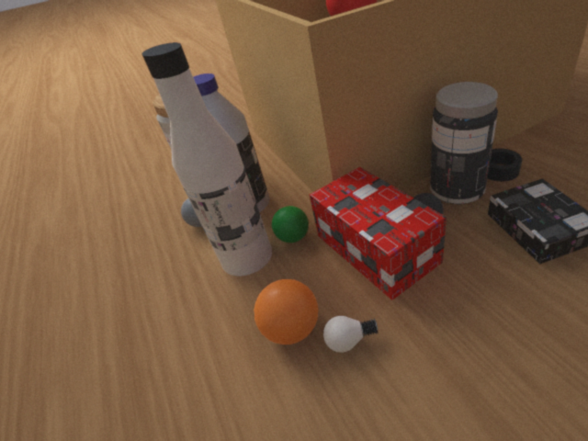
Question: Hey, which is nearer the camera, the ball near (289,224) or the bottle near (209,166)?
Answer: the bottle

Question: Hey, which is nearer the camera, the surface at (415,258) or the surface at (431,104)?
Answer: the surface at (415,258)

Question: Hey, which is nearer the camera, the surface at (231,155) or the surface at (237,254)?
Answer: the surface at (231,155)

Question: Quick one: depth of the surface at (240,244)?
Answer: approximately 39.7 cm

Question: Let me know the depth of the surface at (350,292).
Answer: approximately 37.8 cm

